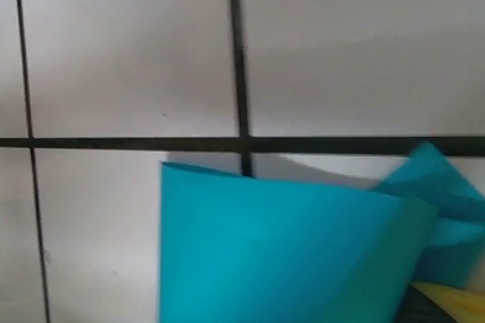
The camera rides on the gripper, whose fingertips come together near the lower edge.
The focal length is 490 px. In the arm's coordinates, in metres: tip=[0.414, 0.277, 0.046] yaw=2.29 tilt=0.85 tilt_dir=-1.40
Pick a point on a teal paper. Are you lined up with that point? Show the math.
Teal paper: at (285, 275)
Spot straight below the gripper: (263, 275)
Gap right in the image ≈ 0.005 m
Gap up in the image ≈ 0.001 m
Image right, in the arm's axes = (cos(yaw), sin(yaw)) = (cos(2.29), sin(2.29)) = (-0.659, 0.752)
Image up, in the arm's axes = (-sin(yaw), cos(yaw)) = (-0.752, -0.659)
Move = gap right · image right + gap up · image up = 0.005 · (-0.659, 0.752) + 0.001 · (-0.752, -0.659) = (-0.004, 0.003) m
Target = tip + move = (0.414, 0.277) + (-0.004, 0.003) = (0.410, 0.280) m
Length of the move = √((-0.004)² + 0.003²) = 0.005 m
Lined up (within 0.02 m)? 0.005 < 0.02, so yes
